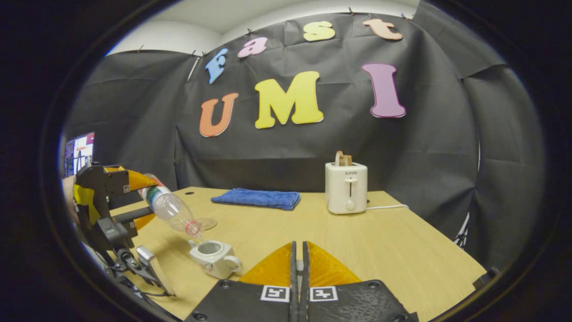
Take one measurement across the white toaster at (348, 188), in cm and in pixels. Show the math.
Real size ≈ 12.4 cm
Edge pixels: (325, 188), (366, 188)
Apparent size = 366 - 325 = 41 px
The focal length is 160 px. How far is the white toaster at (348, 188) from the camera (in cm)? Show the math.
Depth = focal length × real size / apparent size = 160 × 12.4 / 41 = 48.4 cm
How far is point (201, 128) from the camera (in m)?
0.879
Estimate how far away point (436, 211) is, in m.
0.521
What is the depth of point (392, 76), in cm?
48.8
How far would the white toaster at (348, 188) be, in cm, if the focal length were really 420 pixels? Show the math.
Depth = focal length × real size / apparent size = 420 × 12.4 / 41 = 127.0 cm
